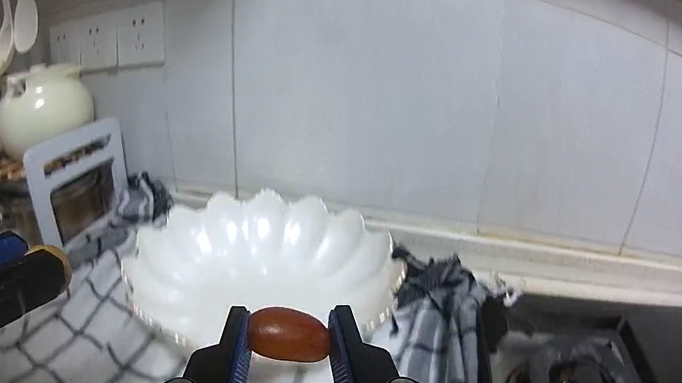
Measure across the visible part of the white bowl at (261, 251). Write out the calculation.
Actual size ≈ 27.2 cm
Edges: (125, 279), (391, 255)
Size in pixels = √((391 − 125)² + (279 − 255)²) = 267 px
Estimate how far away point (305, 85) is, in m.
0.443
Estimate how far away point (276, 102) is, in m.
0.462
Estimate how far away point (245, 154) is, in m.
0.507
